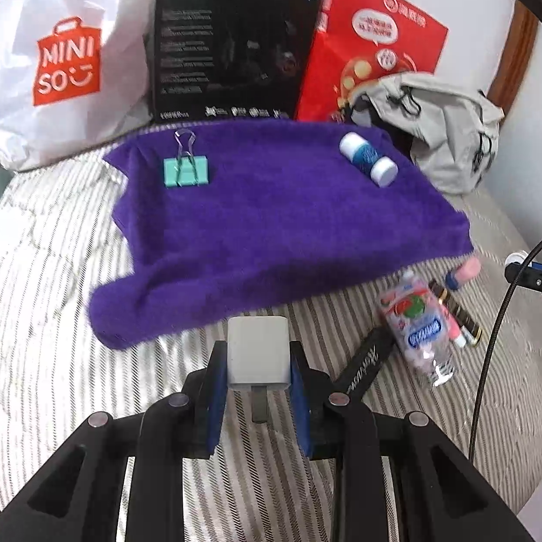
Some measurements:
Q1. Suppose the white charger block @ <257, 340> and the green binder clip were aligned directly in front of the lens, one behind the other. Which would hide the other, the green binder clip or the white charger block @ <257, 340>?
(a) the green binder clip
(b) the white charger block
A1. (b)

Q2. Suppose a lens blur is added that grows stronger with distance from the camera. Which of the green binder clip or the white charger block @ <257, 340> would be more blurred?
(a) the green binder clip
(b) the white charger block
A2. (a)

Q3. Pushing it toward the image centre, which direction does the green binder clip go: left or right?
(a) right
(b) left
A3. (a)

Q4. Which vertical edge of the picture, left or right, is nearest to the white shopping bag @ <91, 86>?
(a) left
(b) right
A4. (a)

